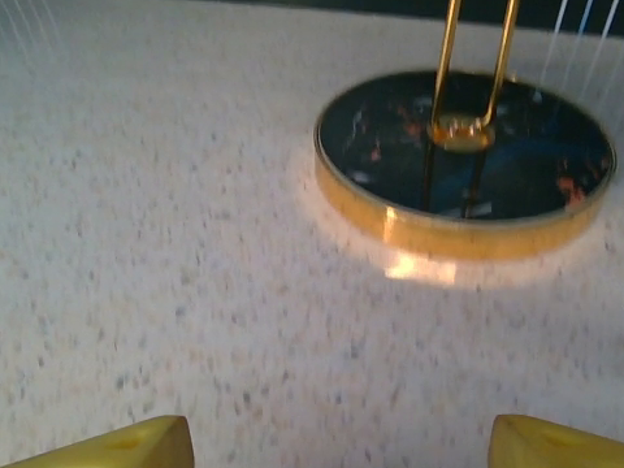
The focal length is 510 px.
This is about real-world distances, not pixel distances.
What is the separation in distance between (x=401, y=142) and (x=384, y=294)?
3.49 inches

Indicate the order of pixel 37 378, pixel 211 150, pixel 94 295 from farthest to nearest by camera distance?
pixel 211 150 → pixel 94 295 → pixel 37 378

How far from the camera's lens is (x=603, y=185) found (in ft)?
0.75

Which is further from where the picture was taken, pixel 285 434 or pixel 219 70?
pixel 219 70

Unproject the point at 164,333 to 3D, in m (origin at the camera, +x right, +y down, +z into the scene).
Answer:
(-0.059, 0.040, 0.204)

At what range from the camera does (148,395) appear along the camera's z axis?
184 mm

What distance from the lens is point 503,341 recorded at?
19.3cm

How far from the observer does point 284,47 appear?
0.40 m

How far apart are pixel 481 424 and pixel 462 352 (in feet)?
0.10

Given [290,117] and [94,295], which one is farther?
[290,117]

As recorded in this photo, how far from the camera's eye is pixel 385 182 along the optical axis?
23.8 centimetres

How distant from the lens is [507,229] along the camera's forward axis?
0.21m

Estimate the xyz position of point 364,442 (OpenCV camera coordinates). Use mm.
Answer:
(18, 70, 167)

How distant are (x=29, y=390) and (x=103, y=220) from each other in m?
0.10

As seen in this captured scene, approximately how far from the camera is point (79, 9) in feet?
1.58

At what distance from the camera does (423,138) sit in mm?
264

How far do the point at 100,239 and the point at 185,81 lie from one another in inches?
6.41

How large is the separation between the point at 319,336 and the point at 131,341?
74 millimetres

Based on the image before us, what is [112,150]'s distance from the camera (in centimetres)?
30.3

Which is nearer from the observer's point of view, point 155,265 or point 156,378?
point 156,378

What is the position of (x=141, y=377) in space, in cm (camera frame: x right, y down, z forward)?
(-6.3, 5.4, 18.9)

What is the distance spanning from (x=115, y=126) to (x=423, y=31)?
0.25 meters

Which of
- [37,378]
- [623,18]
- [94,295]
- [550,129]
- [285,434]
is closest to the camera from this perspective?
[285,434]
